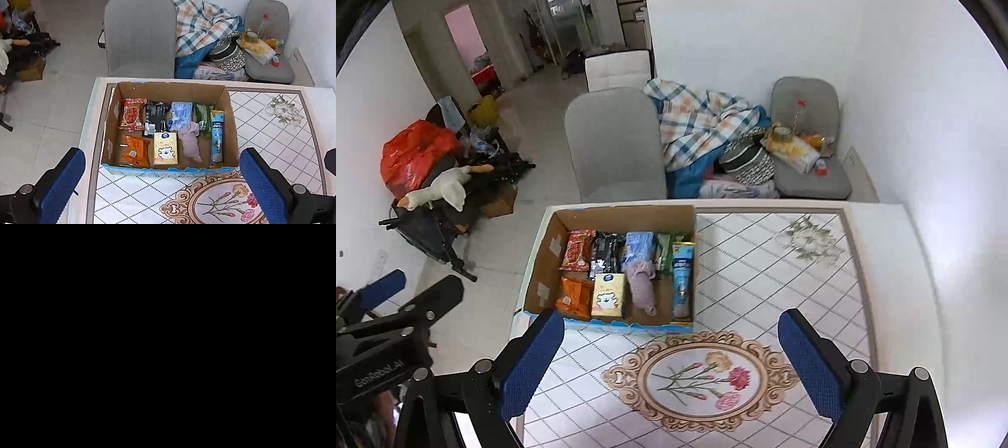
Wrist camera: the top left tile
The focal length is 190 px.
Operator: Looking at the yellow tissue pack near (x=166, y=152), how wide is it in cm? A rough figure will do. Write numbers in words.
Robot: six centimetres
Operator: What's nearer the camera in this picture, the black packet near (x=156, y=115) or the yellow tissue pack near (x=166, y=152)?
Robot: the yellow tissue pack
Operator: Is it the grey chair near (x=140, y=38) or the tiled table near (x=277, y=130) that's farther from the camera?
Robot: the grey chair
